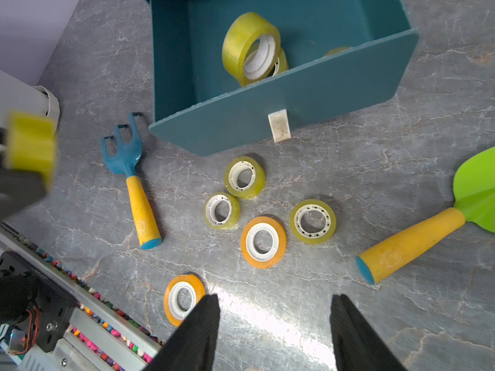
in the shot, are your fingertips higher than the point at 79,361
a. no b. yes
b. yes
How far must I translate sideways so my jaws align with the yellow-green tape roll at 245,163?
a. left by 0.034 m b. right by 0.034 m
a. left by 0.034 m
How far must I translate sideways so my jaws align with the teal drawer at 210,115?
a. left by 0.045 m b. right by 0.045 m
a. left by 0.045 m
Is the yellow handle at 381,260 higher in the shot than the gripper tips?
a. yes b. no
a. yes
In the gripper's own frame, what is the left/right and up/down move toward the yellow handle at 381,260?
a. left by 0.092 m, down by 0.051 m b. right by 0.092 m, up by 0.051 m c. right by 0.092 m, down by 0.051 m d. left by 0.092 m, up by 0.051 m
c. right by 0.092 m, down by 0.051 m
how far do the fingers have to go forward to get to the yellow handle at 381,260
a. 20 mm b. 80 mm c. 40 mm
b. 80 mm
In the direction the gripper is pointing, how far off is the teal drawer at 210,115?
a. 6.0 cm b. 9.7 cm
b. 9.7 cm
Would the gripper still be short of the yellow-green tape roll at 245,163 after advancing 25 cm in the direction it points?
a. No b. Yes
a. No
